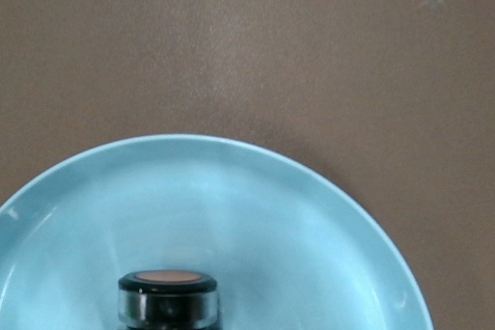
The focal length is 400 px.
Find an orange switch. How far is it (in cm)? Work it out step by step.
Location: (166, 300)
Opposite edges: (118, 300), (218, 300)
Apparent span = 218 − 118 = 100 px
Physical span ≈ 3.4 cm
Distance from the camera = focal length × physical span / apparent span = 400 × 3.4 / 100 = 13.6 cm
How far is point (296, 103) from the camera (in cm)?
15.5
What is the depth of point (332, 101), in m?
0.154
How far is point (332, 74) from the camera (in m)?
0.153
